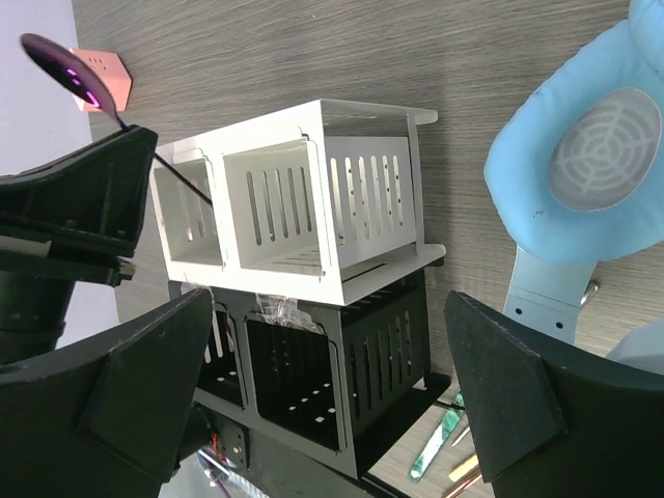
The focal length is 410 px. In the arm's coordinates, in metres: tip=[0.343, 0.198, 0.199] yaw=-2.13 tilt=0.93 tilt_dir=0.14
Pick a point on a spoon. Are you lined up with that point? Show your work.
Spoon: pixel (62, 64)
Going straight down, the gripper lands at: (499, 234)
Error right in the image: about -0.190 m
Error up in the image: about 0.103 m
Image right, in the arm's axes = (cos(yaw), sin(yaw)) = (cos(-2.13), sin(-2.13)) = (-0.531, -0.848)
Image up, in the arm's axes = (-sin(yaw), cos(yaw)) = (0.848, -0.531)
Move = error right * image right + error up * image up = -0.190 * (-0.531, -0.848) + 0.103 * (0.848, -0.531) = (0.188, 0.106) m
Goal = tip + move = (0.343, 0.198) + (0.188, 0.106) = (0.531, 0.304) m
Length of the move = sqrt(0.188^2 + 0.106^2) = 0.216 m
Lined up (within 0.02 m)? 0.216 >= 0.02, so no
